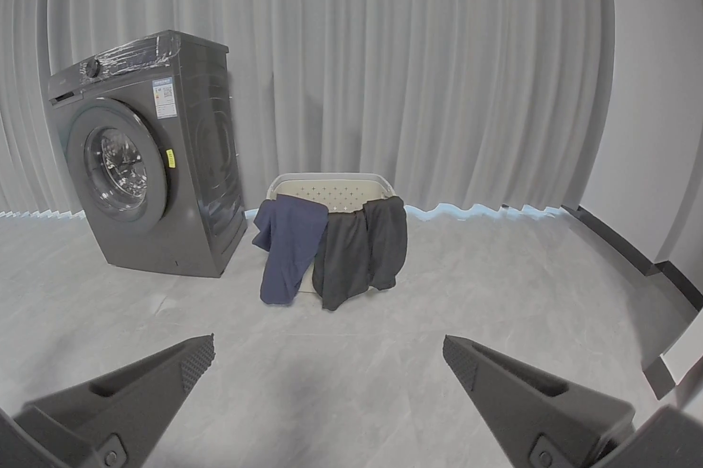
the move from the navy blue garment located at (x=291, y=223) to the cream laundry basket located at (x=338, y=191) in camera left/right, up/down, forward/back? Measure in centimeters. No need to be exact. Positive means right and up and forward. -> 14, 11, 25
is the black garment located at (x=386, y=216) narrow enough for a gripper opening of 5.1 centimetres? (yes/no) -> no
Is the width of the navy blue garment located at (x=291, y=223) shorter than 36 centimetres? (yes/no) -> yes
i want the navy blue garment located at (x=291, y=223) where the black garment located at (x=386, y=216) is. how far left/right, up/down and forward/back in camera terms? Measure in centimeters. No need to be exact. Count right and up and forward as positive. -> 25, 2, 0
